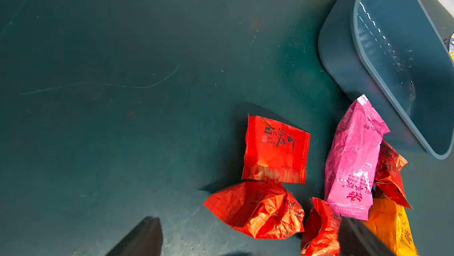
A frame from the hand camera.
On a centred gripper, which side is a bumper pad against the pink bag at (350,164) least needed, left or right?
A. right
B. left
B
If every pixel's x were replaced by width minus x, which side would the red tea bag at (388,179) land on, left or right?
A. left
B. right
A
